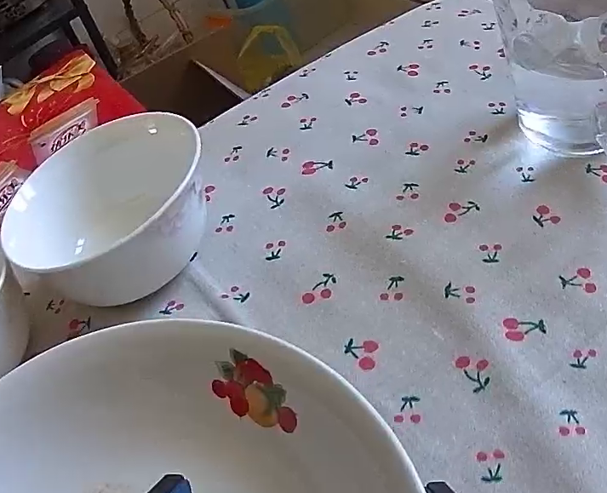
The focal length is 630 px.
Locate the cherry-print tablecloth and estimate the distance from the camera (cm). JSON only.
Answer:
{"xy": [582, 290], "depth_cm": 24.9}

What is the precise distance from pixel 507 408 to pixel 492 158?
0.147m

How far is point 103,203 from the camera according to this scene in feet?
1.125

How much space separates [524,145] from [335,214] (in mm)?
109

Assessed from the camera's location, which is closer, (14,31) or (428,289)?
(428,289)

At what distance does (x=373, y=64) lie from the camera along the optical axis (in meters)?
0.417

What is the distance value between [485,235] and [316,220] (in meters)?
0.085

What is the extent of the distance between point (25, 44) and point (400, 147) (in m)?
1.184

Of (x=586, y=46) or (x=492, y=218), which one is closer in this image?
(x=586, y=46)

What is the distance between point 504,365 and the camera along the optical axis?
0.234 metres

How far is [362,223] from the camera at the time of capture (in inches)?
12.15

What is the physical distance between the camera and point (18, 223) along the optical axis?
0.308m

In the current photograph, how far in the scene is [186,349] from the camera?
164mm

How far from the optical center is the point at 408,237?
11.54 inches

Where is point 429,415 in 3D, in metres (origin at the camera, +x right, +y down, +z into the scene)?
(0.047, 0.063, 0.228)

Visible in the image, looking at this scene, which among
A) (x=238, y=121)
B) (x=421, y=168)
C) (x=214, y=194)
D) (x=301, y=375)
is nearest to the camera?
(x=301, y=375)

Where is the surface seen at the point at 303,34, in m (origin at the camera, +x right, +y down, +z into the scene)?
(0.000, -0.574, 1.648)

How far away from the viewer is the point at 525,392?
0.224 m
